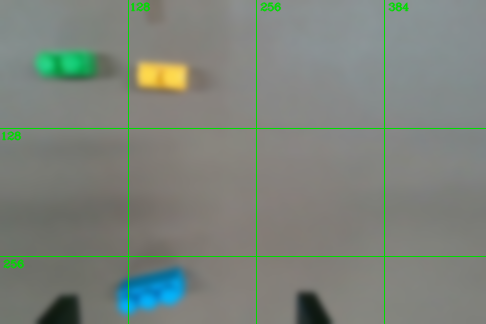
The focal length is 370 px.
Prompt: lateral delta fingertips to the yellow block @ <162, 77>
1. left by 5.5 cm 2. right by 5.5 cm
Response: 1

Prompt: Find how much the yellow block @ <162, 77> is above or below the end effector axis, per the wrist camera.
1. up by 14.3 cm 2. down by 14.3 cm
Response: 1

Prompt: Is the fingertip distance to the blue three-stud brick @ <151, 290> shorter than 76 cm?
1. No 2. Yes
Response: 2

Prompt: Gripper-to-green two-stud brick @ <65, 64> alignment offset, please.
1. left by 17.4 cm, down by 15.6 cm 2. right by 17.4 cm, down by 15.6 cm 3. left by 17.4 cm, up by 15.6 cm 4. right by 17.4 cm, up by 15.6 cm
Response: 3

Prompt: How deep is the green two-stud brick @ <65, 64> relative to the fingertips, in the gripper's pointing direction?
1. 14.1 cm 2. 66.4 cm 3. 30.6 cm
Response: 3

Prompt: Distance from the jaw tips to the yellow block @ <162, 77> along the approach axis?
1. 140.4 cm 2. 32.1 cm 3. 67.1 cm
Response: 2

